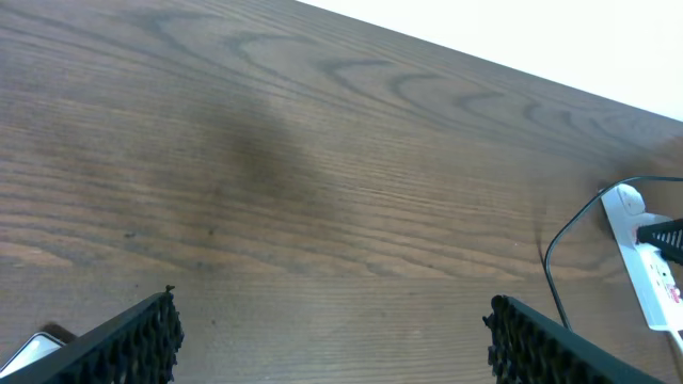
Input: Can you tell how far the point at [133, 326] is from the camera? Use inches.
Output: 3.0 inches
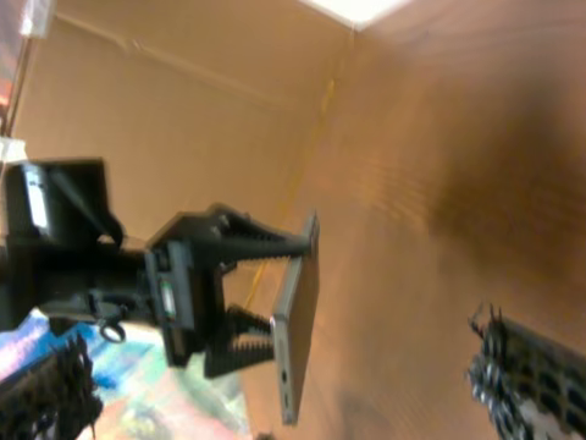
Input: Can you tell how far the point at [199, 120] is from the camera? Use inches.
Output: 32.0 inches
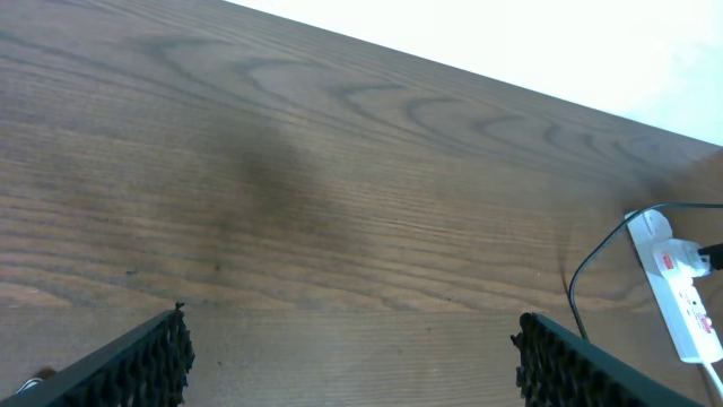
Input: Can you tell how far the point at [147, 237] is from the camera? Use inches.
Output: 11.4 inches
